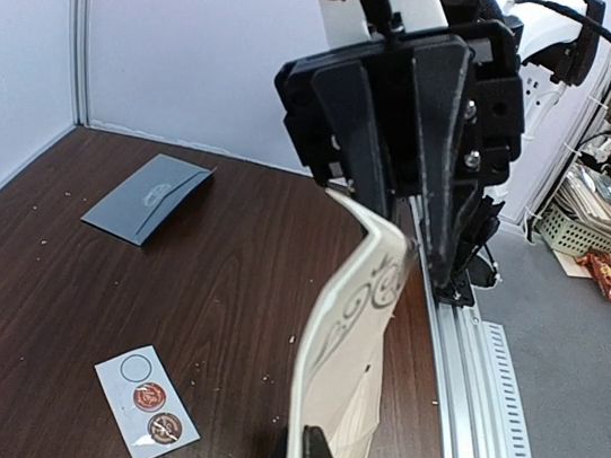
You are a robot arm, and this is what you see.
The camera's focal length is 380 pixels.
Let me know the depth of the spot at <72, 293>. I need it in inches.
15.3 in
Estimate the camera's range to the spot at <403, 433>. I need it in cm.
35.4 cm
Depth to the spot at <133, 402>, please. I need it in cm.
31.4 cm
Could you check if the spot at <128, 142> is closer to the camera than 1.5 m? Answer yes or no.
Yes
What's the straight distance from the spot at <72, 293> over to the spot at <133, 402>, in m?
0.162 m
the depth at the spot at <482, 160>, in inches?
5.7 in
